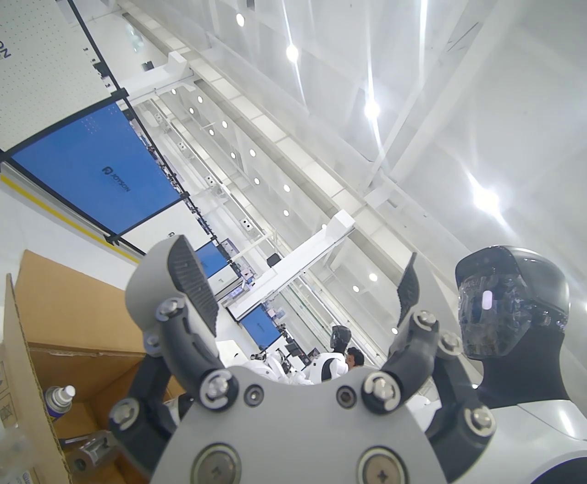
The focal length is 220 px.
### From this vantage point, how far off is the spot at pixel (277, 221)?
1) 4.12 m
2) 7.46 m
2

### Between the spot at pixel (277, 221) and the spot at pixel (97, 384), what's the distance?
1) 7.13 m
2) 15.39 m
1

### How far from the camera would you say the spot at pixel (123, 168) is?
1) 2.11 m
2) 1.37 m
1

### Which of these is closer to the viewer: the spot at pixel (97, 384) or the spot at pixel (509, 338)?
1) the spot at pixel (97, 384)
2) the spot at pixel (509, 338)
2

